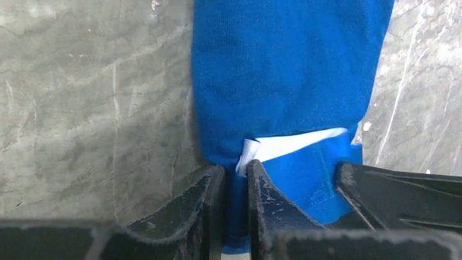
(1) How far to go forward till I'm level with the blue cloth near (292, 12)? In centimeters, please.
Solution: 5.0 cm
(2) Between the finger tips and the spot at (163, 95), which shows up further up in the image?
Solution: the spot at (163, 95)
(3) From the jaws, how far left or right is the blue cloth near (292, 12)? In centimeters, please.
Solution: 2.4 cm to the right
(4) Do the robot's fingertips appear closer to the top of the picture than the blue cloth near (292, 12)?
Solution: no
